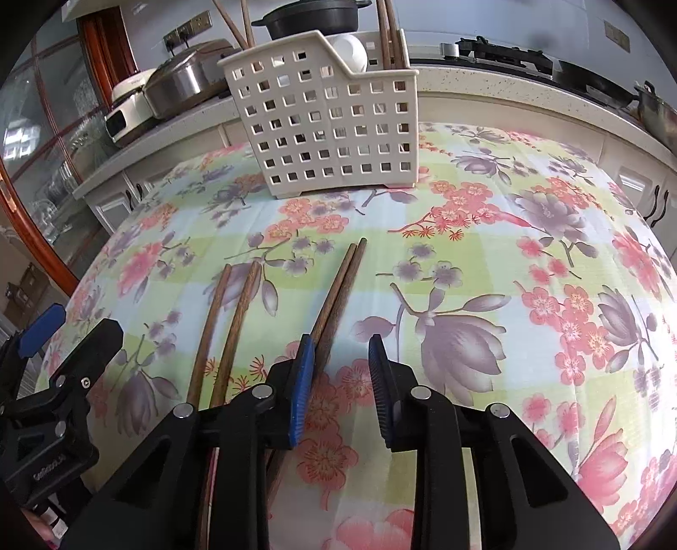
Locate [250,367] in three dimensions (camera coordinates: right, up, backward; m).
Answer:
(-0.052, -0.050, -0.138)

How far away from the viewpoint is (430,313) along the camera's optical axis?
5.54 inches

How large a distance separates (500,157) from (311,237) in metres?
0.247

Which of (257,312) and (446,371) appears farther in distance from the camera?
(257,312)

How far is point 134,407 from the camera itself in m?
0.126

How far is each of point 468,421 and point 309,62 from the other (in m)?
0.222

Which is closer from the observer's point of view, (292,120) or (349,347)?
(349,347)

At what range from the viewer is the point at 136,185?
0.521 meters

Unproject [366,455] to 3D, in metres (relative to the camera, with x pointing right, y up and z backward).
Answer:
(0.012, -0.080, -0.099)

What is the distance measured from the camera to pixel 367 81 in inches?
5.80

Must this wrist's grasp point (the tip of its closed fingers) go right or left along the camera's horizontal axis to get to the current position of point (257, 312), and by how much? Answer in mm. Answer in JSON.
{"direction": "left", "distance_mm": 55}

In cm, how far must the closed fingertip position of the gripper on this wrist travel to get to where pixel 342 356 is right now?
0.6

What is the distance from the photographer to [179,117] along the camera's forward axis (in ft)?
1.547

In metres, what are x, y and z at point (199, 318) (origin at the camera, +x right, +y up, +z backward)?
(-0.101, -0.028, -0.167)

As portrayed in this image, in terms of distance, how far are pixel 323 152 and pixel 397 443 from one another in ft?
0.689

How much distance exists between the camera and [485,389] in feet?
0.351

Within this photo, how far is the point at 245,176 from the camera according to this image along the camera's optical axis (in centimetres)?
30.3

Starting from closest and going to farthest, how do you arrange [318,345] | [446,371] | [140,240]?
1. [446,371]
2. [318,345]
3. [140,240]

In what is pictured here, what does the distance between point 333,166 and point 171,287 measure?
17.7 cm

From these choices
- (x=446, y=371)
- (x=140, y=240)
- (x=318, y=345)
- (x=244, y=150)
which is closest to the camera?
(x=446, y=371)

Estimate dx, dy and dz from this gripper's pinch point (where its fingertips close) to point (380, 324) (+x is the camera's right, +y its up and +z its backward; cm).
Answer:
(2.1, 1.2, -1.3)

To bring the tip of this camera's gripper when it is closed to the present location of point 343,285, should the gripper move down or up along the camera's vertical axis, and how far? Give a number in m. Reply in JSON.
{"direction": "up", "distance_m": 0.033}

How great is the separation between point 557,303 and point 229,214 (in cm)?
29.6

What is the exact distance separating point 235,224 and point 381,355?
0.195 m

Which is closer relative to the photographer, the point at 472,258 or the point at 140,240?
the point at 472,258

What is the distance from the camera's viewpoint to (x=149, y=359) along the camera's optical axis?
0.492ft

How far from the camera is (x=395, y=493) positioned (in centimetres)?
8.5
